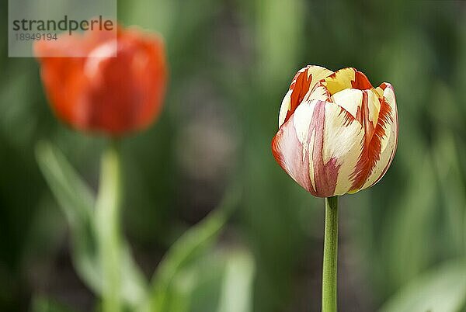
**Question:** Is the tulip bud shape near (335, 130) nearer the camera than the blurred red tulip near (104, 79), or is it the reverse?
Options: the blurred red tulip | the tulip bud shape
**Answer:** the tulip bud shape

**Question:** Would the tulip bud shape near (335, 130) make it through a 0.1 meters-wide passage?
Options: No | Yes
**Answer:** Yes

**Question:** the blurred red tulip near (104, 79), width
Options: 0.029 meters | 0.122 meters | 0.059 meters | 0.250 meters
**Answer:** 0.059 meters

**Question:** What is the depth value of the red and white petal near (385, 138)?
Options: 1.032 meters | 0.555 meters
**Answer:** 0.555 meters

**Question:** Can you measure the tulip bud shape near (335, 130) to the red and white petal near (385, 138)?
Options: 0.021 meters | 0.010 meters
**Answer:** 0.021 meters

